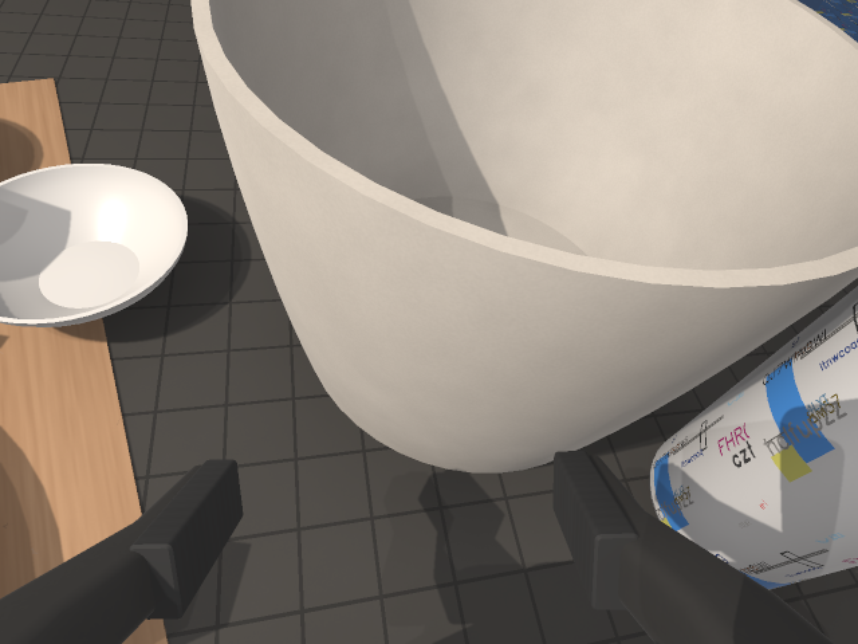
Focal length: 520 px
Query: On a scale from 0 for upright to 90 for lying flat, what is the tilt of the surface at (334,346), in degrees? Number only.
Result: 8
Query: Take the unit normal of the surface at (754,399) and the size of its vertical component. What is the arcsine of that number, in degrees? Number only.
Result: 0
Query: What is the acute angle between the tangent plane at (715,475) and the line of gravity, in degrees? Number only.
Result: 0
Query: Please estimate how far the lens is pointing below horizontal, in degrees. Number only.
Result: 53
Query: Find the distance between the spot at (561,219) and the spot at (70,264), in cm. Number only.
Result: 25.0
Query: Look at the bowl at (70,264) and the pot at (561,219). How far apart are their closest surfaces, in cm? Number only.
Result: 4.4
